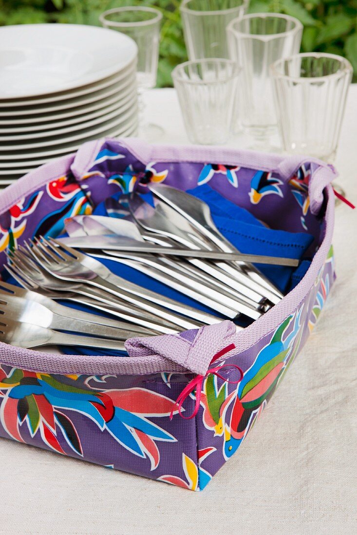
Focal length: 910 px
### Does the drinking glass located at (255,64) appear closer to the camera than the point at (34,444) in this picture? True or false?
false

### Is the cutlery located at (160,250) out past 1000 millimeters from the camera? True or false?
false

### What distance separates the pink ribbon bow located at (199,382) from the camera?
591 millimeters

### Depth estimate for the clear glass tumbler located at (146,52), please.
1061 millimeters

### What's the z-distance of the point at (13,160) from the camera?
908 millimeters

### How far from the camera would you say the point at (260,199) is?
832 millimeters

